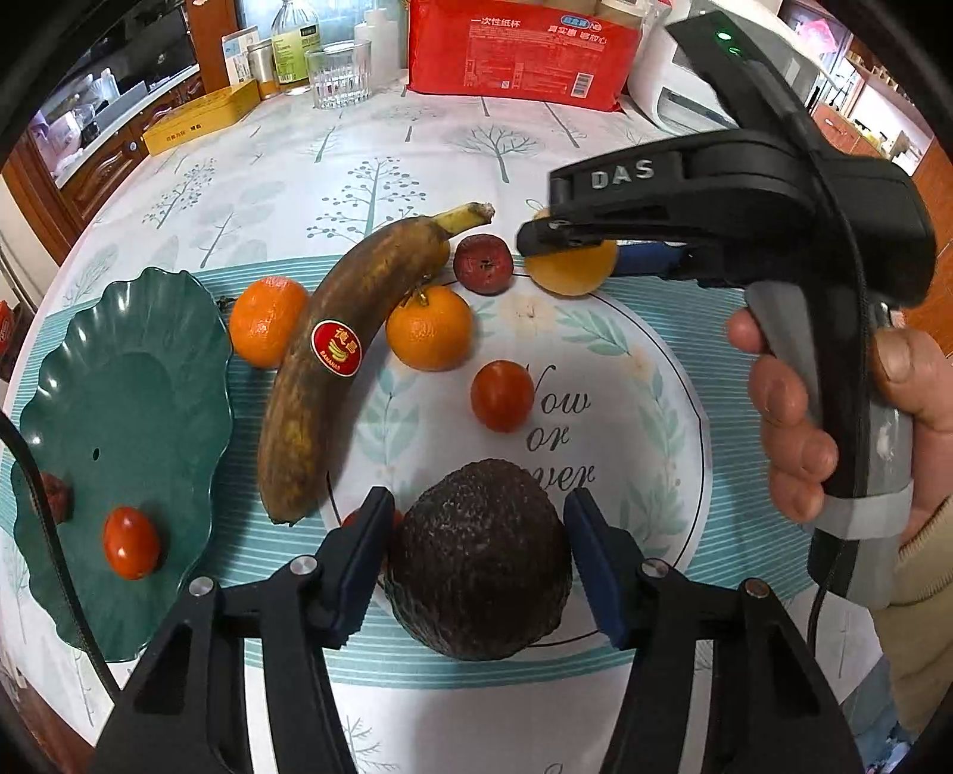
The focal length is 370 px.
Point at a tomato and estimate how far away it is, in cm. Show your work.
Position in the image: (501, 390)
Edges: (502, 360), (502, 432)
Span in pixels = 432 - 360 = 72 px
True span ≈ 3.0 cm
Distance from the camera = focal length * true span / span in pixels = 370 * 3.0 / 72 = 15.4 cm
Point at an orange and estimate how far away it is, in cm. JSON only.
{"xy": [266, 312], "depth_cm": 14.3}
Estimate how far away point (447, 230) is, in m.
0.145
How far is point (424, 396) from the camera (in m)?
0.171
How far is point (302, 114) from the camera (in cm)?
30.8
